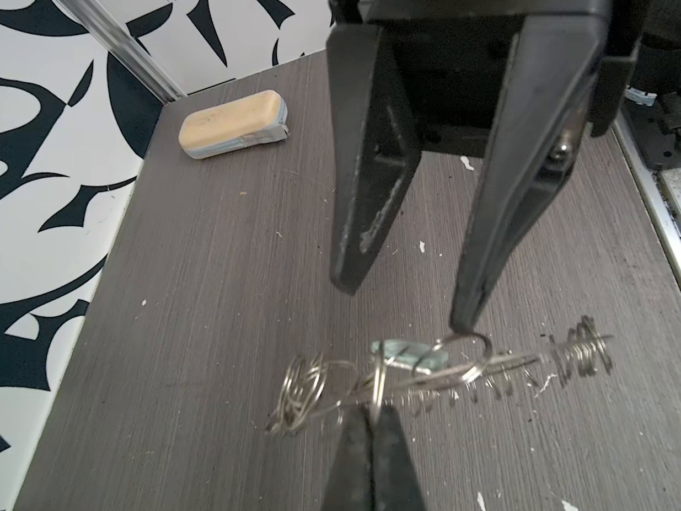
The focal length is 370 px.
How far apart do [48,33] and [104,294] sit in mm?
395

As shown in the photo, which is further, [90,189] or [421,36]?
[90,189]

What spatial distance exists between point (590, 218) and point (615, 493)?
0.206 metres

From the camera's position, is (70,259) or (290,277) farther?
(70,259)

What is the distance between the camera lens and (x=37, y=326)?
55.4cm

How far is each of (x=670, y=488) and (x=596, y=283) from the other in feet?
0.456

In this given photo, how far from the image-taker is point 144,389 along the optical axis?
476mm

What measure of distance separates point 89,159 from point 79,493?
0.449m

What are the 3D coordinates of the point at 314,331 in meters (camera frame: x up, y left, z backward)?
(-0.074, 0.025, -0.407)

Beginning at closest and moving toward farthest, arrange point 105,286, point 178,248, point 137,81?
point 178,248, point 105,286, point 137,81

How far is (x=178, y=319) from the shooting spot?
498 millimetres

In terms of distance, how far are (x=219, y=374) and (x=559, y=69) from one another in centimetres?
43.2

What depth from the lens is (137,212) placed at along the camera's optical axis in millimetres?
633

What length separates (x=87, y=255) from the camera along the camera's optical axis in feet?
2.031

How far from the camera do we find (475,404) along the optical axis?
0.317 meters

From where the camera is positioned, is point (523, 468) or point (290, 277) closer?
point (523, 468)

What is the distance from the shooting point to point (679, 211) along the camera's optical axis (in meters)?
0.300

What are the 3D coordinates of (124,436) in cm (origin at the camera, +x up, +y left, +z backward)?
(-18.8, 24.1, -46.1)

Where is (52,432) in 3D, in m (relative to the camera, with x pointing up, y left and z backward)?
(-0.201, 0.354, -0.512)

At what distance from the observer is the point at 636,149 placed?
333mm

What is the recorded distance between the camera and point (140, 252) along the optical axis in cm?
58.7

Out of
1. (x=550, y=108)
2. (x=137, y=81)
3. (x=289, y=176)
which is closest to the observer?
(x=550, y=108)

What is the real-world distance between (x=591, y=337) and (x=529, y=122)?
0.277m
